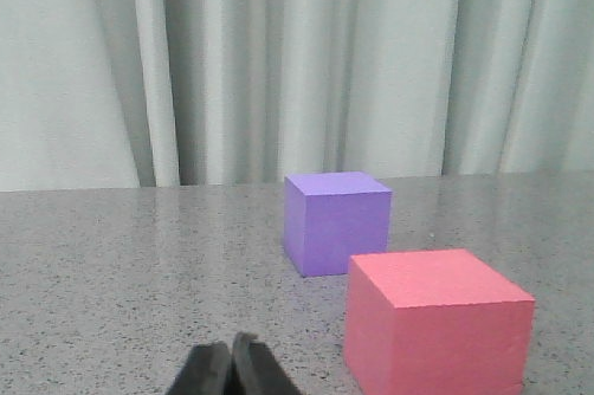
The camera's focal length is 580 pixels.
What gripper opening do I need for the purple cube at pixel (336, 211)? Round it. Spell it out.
Eight centimetres
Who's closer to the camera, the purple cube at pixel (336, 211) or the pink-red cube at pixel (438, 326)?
The pink-red cube
